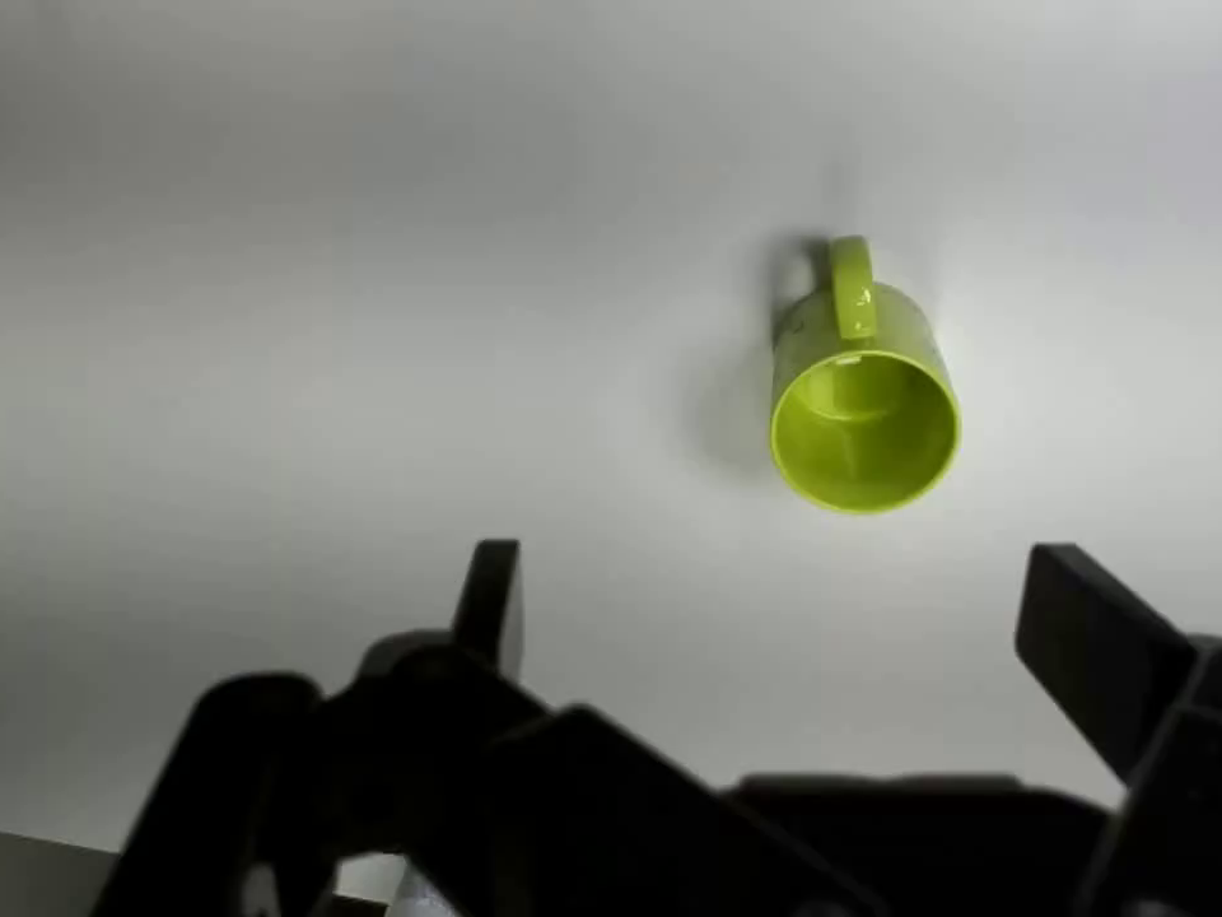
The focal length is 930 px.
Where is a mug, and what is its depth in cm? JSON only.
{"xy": [866, 405], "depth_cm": 52.0}
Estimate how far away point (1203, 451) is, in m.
0.508
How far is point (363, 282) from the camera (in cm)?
53.7
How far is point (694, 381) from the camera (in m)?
0.535
